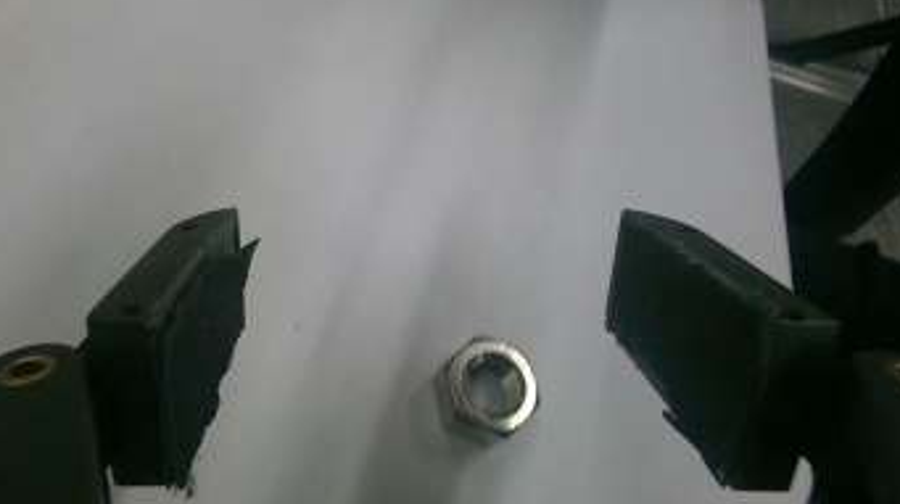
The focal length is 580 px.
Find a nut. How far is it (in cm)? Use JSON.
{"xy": [486, 394], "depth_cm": 13.1}
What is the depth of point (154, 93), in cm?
17.1
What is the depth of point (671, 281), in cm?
8.5
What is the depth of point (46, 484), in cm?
4.9
